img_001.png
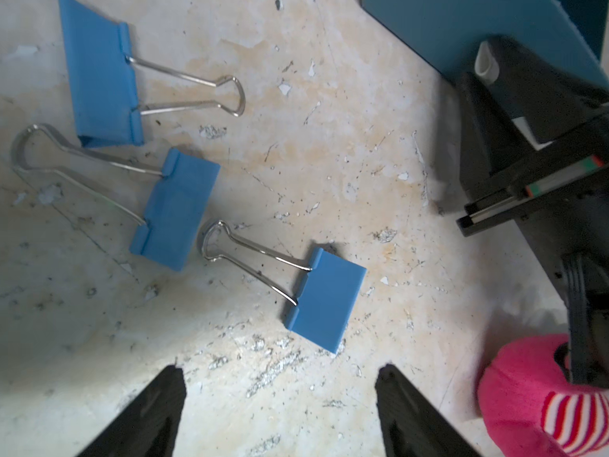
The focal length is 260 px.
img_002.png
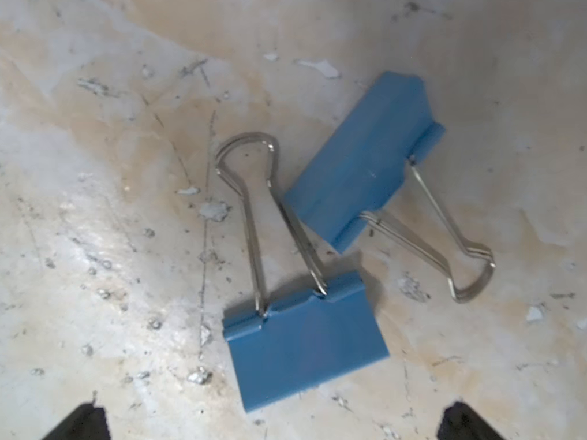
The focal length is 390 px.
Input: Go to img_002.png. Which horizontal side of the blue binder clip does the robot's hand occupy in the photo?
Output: left
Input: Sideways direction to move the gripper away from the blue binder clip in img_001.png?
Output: right
